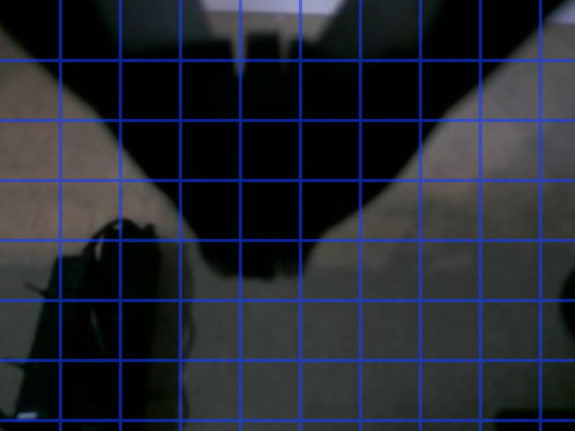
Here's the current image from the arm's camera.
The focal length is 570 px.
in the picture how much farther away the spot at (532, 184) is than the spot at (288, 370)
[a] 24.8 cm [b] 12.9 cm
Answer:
[a] 24.8 cm
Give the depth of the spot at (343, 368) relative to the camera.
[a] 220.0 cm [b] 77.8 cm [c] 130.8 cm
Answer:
[b] 77.8 cm
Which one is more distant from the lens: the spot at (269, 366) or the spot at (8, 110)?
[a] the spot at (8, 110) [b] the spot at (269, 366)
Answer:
[a] the spot at (8, 110)
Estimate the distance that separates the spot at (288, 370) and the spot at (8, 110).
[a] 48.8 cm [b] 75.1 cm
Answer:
[b] 75.1 cm
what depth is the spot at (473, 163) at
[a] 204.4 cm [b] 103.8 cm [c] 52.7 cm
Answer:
[b] 103.8 cm
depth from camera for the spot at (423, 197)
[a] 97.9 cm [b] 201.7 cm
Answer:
[a] 97.9 cm
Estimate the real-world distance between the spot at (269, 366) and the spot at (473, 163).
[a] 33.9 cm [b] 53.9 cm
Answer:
[b] 53.9 cm
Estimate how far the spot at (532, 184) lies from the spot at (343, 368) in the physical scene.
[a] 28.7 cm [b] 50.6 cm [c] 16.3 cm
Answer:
[b] 50.6 cm
